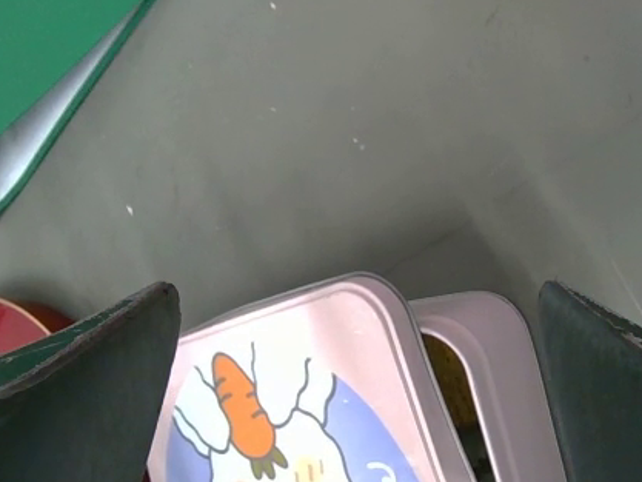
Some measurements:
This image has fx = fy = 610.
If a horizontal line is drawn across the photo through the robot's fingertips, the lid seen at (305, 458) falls below it.
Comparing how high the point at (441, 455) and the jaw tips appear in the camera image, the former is lower.
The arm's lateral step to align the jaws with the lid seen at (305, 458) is 0.023 metres left.
